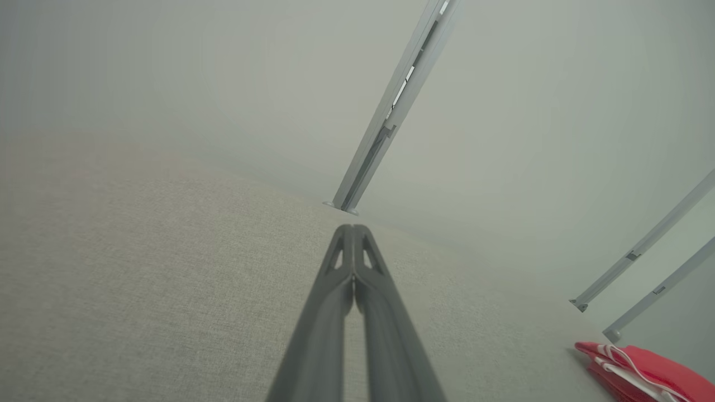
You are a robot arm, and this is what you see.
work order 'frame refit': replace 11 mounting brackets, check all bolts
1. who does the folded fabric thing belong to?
i can't tell who owns it from a photo.
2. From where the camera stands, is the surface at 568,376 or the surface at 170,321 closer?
The surface at 170,321.
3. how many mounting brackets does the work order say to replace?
11 brackets
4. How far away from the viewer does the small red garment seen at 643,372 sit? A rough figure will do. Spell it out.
Thirty-five centimetres.
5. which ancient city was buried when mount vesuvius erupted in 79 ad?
pompeii was buried by that eruption, along with nearby towns like herculaneum.
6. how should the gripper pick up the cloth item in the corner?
pinch a fold gently and lift slowly
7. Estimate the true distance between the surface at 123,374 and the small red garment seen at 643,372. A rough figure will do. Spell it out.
Fifty-eight centimetres.
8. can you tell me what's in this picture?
a grey gripper points out over a pale, textured surface, with grey metal posts against a whitish background and some folded fabric at the lower right.
